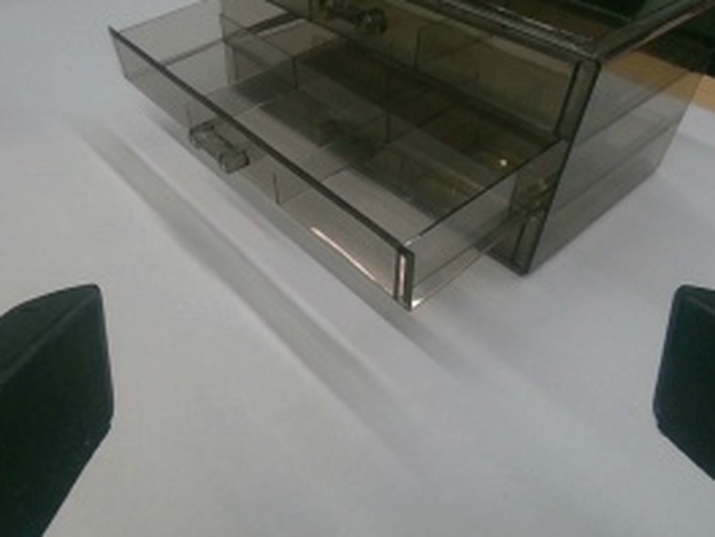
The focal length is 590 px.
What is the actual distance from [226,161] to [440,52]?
0.102m

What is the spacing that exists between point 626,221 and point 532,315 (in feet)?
0.305

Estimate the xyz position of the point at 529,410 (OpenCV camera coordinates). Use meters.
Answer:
(0.064, 0.054, 0.227)

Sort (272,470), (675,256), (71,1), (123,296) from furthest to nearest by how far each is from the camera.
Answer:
(71,1) → (675,256) → (123,296) → (272,470)

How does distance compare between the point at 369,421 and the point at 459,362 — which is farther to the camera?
the point at 459,362

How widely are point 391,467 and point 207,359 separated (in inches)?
3.29

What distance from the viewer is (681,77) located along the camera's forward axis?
280 millimetres

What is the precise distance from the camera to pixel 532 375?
23.8 cm

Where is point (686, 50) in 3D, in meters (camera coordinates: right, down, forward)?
(0.142, -0.095, 0.264)

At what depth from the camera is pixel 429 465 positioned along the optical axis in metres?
0.208

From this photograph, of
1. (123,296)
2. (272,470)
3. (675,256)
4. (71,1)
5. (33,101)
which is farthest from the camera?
(71,1)

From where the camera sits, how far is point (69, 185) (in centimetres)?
30.7

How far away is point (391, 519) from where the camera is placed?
0.633ft

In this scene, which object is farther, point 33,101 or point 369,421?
point 33,101

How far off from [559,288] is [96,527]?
0.691 ft

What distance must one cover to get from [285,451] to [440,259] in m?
0.088

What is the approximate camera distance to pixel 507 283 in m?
0.275

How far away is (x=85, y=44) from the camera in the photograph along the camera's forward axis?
43.2cm

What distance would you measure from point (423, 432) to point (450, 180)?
0.115m

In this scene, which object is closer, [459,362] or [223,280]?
[459,362]

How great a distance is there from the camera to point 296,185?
0.232 m

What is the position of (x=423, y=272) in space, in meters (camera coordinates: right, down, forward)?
(0.023, 0.001, 0.212)

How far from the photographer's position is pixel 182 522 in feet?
0.613
